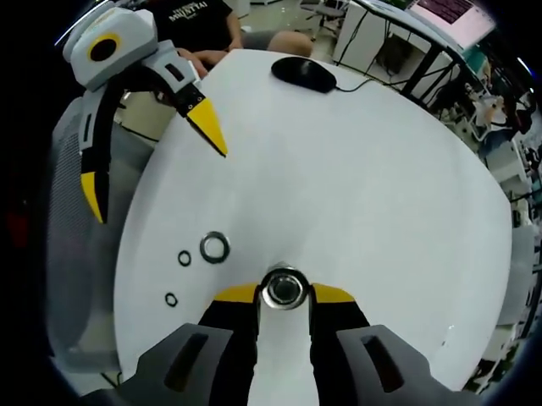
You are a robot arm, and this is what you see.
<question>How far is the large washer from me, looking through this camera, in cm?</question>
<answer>18.3 cm</answer>
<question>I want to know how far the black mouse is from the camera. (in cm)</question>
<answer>22.2 cm</answer>
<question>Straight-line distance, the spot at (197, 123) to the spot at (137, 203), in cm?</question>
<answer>16.3 cm</answer>
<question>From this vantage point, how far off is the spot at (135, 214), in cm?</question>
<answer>18.8 cm</answer>
